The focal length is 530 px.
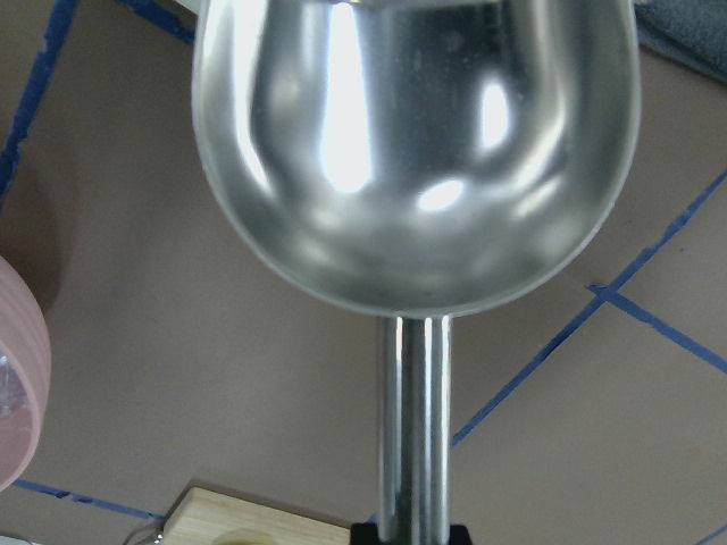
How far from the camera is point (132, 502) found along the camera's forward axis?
46.8 centimetres

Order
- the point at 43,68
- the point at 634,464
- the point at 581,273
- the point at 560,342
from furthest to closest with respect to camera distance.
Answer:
the point at 634,464, the point at 560,342, the point at 581,273, the point at 43,68

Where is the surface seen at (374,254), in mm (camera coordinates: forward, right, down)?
(128, 2, -4)

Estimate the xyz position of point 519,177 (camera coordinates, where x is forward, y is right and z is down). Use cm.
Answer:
(13.1, 3.8, -2.3)

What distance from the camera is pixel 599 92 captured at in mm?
130

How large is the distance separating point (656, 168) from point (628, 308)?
11.8 cm

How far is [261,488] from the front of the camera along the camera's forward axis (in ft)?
1.574

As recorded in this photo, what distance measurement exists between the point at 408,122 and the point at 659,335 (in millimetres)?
395

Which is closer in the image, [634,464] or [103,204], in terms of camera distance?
[103,204]

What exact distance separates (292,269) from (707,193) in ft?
1.163

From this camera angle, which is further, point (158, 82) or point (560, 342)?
point (560, 342)

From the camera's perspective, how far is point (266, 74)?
0.129 metres

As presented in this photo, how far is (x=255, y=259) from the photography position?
35.1 cm

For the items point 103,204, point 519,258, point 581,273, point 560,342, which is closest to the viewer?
point 519,258

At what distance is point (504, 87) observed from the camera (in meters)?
0.130

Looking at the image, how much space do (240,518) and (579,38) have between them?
1.563 ft

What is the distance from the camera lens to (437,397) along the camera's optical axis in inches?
4.50

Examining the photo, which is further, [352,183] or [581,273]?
[581,273]

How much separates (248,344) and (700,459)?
0.476 meters

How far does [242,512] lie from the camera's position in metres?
0.475

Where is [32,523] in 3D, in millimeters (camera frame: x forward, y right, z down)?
(469, -299, 228)

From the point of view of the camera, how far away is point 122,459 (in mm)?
437

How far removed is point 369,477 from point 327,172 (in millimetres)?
420
